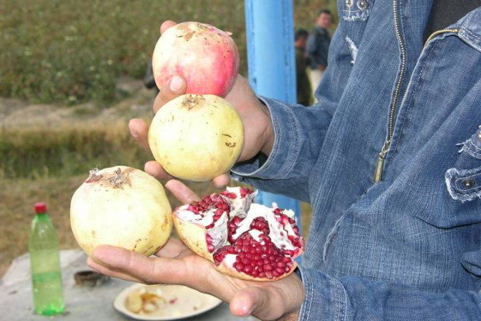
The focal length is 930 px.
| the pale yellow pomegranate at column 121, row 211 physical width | 10 cm |
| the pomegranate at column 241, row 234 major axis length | 13 cm |
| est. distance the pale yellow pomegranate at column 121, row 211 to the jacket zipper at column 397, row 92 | 29 cm |
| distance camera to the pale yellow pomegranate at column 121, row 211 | 88 cm |
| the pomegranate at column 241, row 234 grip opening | 8 cm |
